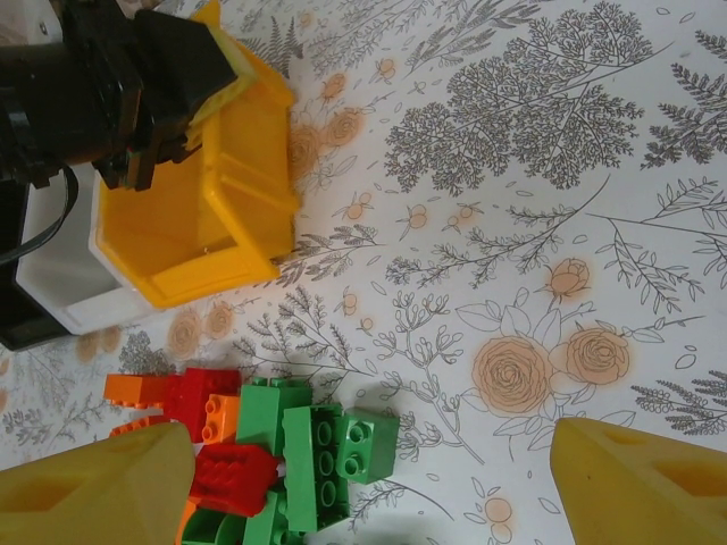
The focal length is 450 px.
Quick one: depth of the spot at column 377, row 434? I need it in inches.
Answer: Its depth is about 8.9 inches.
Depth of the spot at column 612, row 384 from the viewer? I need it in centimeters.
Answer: I'd estimate 20.1 centimeters.
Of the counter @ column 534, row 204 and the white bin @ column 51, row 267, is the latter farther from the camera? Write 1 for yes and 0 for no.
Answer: 1
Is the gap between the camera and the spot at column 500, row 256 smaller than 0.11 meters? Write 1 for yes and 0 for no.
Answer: 0
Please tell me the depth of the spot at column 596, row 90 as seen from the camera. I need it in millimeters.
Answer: It's about 232 millimeters away.
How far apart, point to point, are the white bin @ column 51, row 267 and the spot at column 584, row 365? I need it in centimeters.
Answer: They're about 39.7 centimeters apart.
